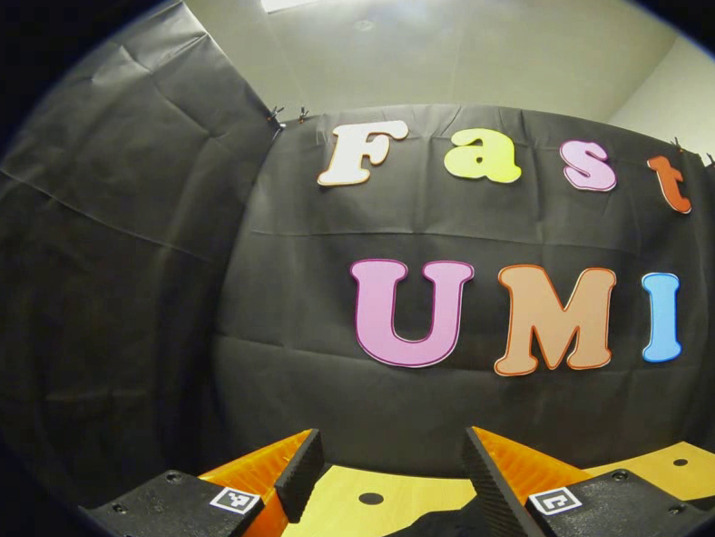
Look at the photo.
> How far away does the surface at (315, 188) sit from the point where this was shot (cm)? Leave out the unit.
89.1
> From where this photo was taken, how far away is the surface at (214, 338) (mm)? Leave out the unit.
774
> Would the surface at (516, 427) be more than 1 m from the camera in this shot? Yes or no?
No
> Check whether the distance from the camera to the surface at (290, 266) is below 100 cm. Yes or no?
Yes
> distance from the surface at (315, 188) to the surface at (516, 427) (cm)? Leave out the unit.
95.6
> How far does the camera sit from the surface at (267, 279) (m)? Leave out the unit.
0.806
